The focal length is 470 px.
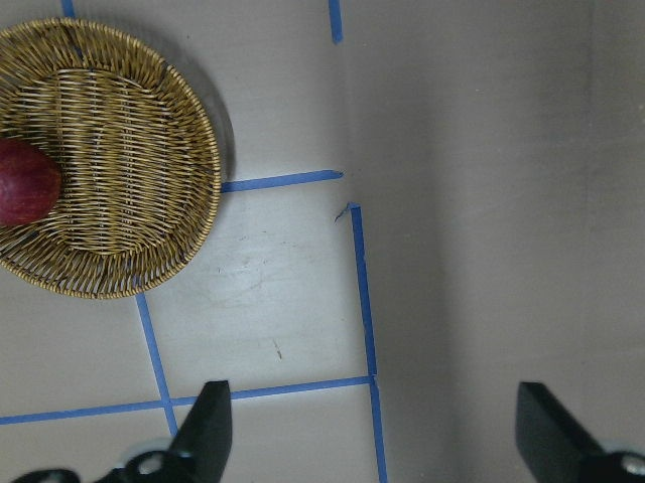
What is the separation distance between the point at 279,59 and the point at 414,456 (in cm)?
48.0

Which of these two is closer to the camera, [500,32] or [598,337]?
[500,32]

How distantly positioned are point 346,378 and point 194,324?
0.183 m

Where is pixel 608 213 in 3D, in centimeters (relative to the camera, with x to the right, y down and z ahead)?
(28.9, -2.8, 49.0)

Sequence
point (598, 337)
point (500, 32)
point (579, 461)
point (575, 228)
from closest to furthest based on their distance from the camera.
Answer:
1. point (579, 461)
2. point (500, 32)
3. point (575, 228)
4. point (598, 337)

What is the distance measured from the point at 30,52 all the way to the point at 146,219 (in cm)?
17.6

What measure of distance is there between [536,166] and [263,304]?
31.8 centimetres

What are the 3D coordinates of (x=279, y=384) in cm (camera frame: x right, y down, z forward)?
(-5.9, 16.6, 54.3)

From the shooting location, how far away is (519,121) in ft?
1.509

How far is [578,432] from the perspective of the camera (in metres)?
0.110

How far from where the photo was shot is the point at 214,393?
13.1cm

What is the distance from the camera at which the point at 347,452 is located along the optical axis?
57.4 centimetres

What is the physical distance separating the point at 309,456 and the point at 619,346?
0.386 m

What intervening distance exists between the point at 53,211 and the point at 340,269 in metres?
0.294

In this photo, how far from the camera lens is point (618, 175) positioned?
1.570 feet

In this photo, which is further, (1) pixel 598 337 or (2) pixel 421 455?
(2) pixel 421 455

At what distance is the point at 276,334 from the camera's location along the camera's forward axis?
1.719 ft

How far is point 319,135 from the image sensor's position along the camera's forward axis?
0.460 m

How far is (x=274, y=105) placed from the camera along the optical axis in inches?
17.74

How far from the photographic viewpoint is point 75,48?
416 mm

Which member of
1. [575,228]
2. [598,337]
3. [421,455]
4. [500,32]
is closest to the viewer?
[500,32]

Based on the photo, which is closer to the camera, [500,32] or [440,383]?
[500,32]

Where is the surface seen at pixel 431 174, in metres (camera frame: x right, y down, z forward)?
(0.101, -0.067, 0.474)
